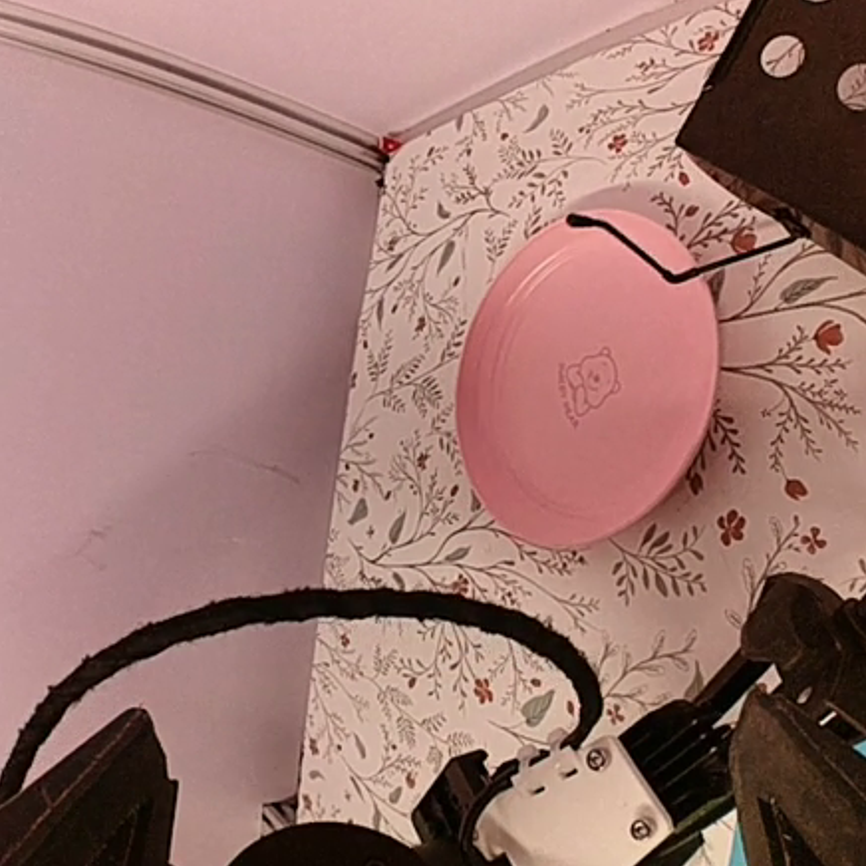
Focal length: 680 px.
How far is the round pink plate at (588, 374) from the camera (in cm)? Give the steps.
Physical span ~ 17.7 cm
Edges: (514, 532), (643, 264)
Span in the image = sqrt((643 - 514)**2 + (532 - 264)**2) = 297 px
Depth = focal length * physical span / span in the image = 680 * 17.7 / 297 = 40.5 cm
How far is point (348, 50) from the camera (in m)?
0.534
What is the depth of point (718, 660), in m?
0.302
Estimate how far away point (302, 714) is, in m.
0.678
